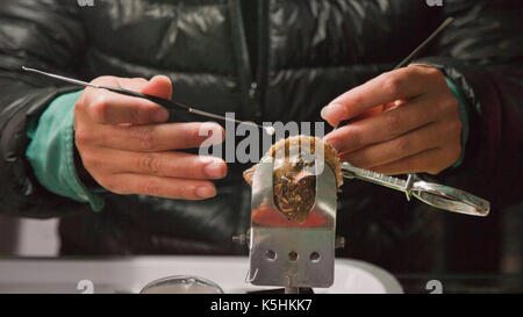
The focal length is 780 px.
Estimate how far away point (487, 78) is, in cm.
56.6
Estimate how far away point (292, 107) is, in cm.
57.8
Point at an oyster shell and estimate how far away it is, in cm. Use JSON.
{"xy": [296, 174], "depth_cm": 46.9}
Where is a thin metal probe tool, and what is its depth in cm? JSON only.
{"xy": [150, 99], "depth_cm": 50.8}
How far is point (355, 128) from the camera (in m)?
0.501
